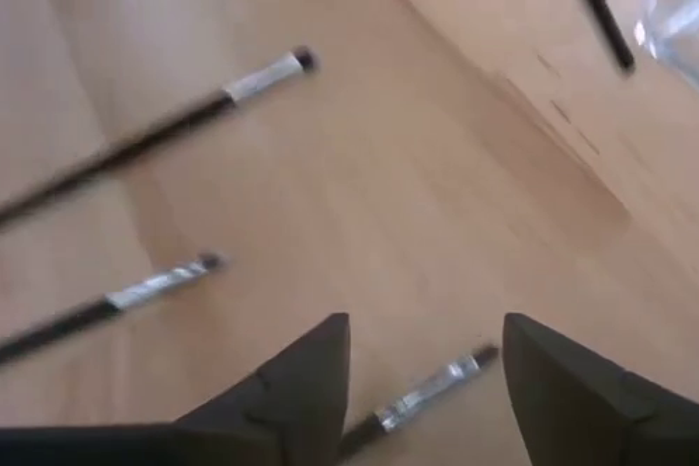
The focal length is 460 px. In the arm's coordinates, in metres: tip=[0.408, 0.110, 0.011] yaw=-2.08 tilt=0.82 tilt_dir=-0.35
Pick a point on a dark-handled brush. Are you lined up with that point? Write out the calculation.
Dark-handled brush: at (296, 63)
Where the gripper would land if lowered straight down: (438, 356)
Gap right in the image: about -0.053 m
Gap up in the image: about 0.121 m
Image right, in the arm's axes = (cos(yaw), sin(yaw)) = (cos(-2.08), sin(-2.08)) = (-0.487, -0.873)
Image up, in the arm's axes = (-sin(yaw), cos(yaw)) = (0.873, -0.487)
Move = gap right * image right + gap up * image up = -0.053 * (-0.487, -0.873) + 0.121 * (0.873, -0.487) = (0.131, -0.013) m
Target = tip + move = (0.408, 0.110) + (0.131, -0.013) = (0.539, 0.097) m
Length of the move = sqrt(0.131^2 + (-0.013)^2) = 0.132 m
Lined up (within 0.02 m)? 0.132 >= 0.02, so no
